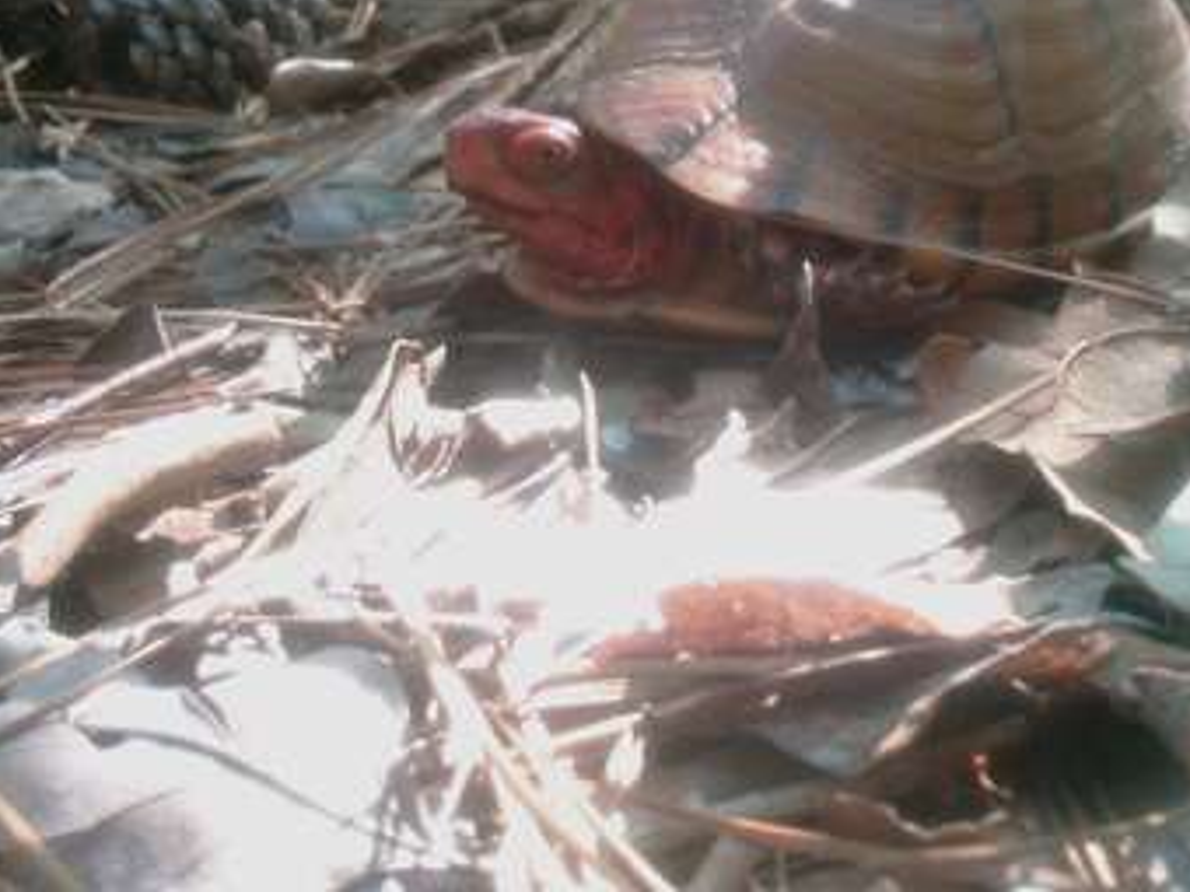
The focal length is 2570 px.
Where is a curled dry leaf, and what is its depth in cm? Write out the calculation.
Position in the image: (761, 620)
Endpoints: (596, 648), (932, 624)
Apparent size = sqrt((932 - 596)^2 + (648 - 624)^2) = 337 px
Real size: about 5.2 cm
Distance = focal length * real size / apparent size = 2570 * 5.2 / 337 = 39.7 cm
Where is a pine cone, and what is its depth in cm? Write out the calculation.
Position in the image: (201, 8)
Endpoints: (89, 15), (323, 1)
Apparent size = sqrt((323 - 89)^2 + (15 - 1)^2) = 234 px
Real size: about 6.1 cm
Distance = focal length * real size / apparent size = 2570 * 6.1 / 234 = 67.0 cm
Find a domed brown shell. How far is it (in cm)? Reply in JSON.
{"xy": [897, 47], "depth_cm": 51.3}
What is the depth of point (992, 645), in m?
0.390
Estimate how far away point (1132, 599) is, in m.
0.411
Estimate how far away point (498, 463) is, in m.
0.465
